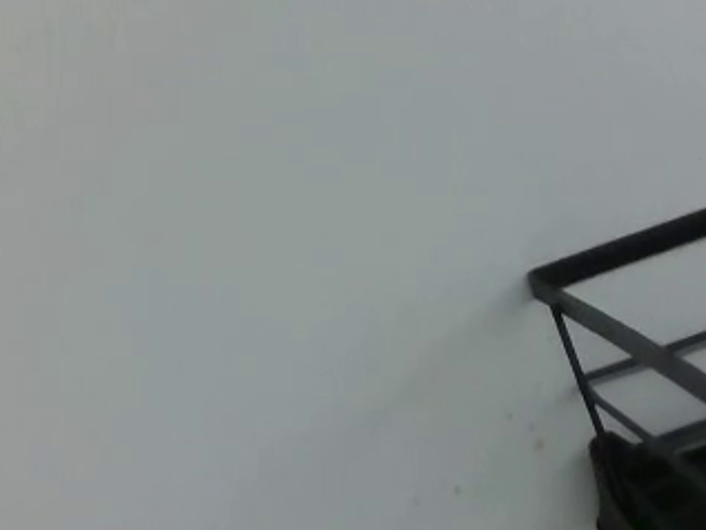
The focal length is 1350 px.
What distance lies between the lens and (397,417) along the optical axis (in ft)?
2.110

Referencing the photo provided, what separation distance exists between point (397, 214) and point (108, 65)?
0.471ft

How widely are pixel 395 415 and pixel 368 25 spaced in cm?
18.7

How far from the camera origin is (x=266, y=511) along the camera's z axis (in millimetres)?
646

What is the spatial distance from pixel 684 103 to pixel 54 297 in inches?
11.47

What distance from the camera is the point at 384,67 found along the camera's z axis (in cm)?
57.6

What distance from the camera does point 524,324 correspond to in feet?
2.104

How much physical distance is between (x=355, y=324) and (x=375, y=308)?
0.038 ft

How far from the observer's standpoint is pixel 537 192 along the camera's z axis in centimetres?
61.6

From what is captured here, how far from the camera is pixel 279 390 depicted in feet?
2.033

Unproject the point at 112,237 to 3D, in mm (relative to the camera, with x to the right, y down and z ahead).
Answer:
(-102, -12, 571)

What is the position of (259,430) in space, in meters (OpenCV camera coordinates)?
(-0.043, 0.077, 0.625)

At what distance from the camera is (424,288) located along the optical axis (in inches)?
24.39

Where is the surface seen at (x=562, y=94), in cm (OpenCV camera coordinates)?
(9.2, -7.5, 60.1)

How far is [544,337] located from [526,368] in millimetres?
18

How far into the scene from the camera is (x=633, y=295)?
2.081 ft

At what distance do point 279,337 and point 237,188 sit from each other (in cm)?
7.5

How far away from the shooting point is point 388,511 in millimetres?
665
